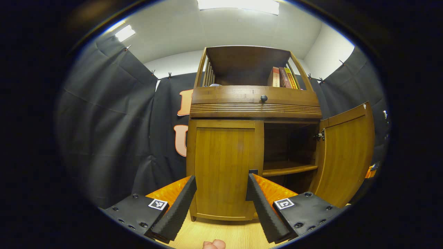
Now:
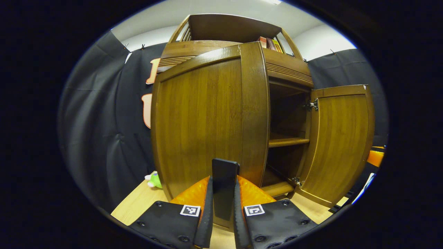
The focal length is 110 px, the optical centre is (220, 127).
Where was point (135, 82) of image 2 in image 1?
[167, 112]
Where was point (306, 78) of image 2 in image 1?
[313, 110]
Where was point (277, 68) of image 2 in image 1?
[285, 107]
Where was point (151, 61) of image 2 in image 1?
[180, 93]
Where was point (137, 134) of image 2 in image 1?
[168, 157]
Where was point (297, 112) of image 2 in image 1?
[308, 141]
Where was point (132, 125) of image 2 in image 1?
[163, 150]
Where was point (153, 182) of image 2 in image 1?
hidden
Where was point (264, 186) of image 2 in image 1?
hidden
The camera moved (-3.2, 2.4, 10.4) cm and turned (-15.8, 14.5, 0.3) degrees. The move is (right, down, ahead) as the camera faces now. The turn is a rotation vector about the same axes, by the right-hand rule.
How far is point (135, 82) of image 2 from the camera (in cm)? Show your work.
Match in image 1: (167, 112)
Lens distortion: too large to triangulate
Depth ~ 66.1 cm
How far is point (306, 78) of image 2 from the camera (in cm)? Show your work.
Match in image 1: (313, 110)
Lens distortion: too large to triangulate
Depth ~ 27.9 cm
